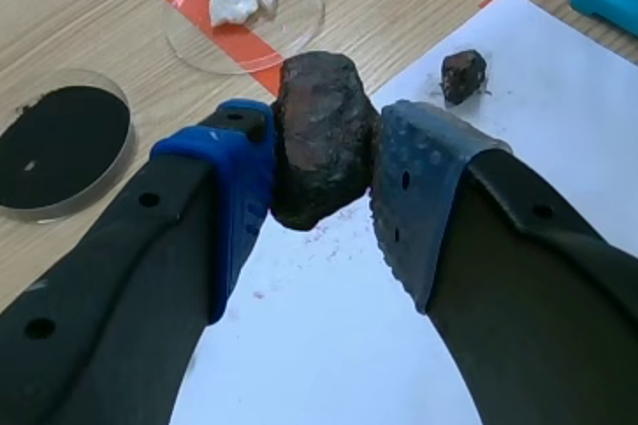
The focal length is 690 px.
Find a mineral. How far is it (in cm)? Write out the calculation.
Pixel: (320, 132)
Edge pixels: (323, 219), (326, 52)
Size in the image = √((326 - 323)² + (219 - 52)²) = 167 px
Physical size ≈ 3.4 cm
Distance = focal length × physical size / size in the image = 690 × 3.4 / 167 = 14.0 cm
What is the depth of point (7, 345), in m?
0.074
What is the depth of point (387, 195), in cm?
13.3
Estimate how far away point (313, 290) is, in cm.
27.9
